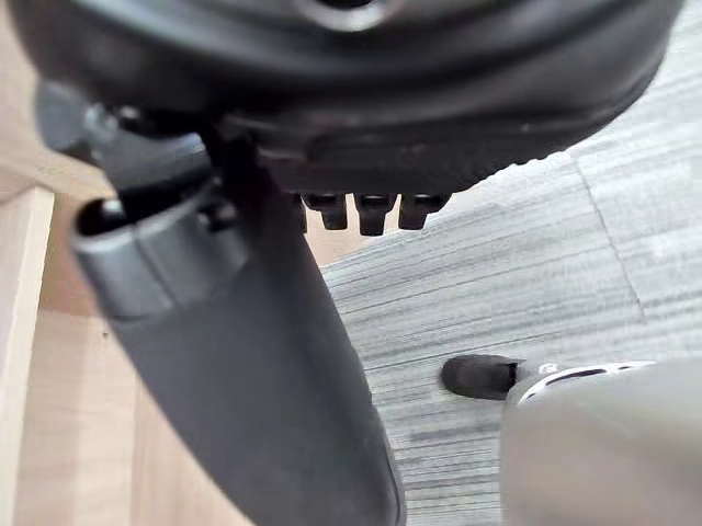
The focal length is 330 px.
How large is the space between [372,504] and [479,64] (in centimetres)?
9.6

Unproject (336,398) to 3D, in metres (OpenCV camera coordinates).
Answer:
(-0.005, 0.028, 0.070)

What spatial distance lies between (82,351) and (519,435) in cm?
76.7

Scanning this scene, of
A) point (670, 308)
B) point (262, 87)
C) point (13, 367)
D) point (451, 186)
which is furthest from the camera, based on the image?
point (670, 308)

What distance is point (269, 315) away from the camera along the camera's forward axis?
0.059 meters

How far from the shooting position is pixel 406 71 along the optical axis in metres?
0.048

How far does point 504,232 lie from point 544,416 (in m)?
0.523

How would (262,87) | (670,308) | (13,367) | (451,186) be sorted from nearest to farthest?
(262,87) < (451,186) < (13,367) < (670,308)

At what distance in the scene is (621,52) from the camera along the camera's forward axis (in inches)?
1.92

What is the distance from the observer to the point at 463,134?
6.1cm

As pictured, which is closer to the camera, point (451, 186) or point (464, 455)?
point (451, 186)

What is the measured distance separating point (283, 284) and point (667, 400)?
4.55 inches

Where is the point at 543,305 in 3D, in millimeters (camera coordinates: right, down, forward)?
(306, 66, 547)

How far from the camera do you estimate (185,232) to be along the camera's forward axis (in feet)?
0.161

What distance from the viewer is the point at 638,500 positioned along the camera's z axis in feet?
0.273

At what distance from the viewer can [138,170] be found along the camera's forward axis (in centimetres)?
5.1

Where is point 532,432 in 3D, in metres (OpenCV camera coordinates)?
(0.070, 0.067, 0.132)

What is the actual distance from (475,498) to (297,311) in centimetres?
59.9

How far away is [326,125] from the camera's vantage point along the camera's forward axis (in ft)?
0.183

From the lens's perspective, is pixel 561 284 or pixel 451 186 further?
pixel 561 284

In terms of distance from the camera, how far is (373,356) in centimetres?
62.5

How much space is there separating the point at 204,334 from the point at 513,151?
68 mm

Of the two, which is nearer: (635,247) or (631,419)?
(631,419)
